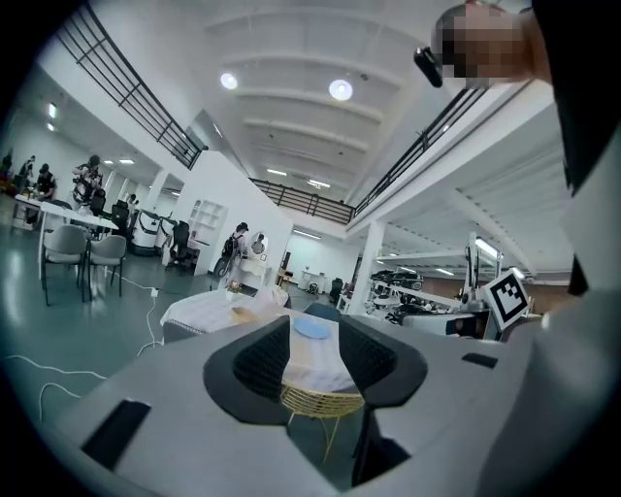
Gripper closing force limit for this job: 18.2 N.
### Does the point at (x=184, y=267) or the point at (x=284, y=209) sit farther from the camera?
point at (x=284, y=209)

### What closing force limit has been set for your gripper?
The closing force limit is 18.2 N.

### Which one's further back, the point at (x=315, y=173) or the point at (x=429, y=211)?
point at (x=315, y=173)

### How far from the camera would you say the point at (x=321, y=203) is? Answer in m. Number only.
5.54

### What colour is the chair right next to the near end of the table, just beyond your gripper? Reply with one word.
Yellow

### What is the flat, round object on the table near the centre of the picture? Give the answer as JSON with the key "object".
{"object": "plate"}

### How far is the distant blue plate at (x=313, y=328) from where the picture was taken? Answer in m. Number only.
0.89

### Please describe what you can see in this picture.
A wide fisheye view from your gripper shows a table with a striped cloth in a large, high-ceilinged hall, with chairs, people and equipment around and a person with a blurred face close by at the upper right.

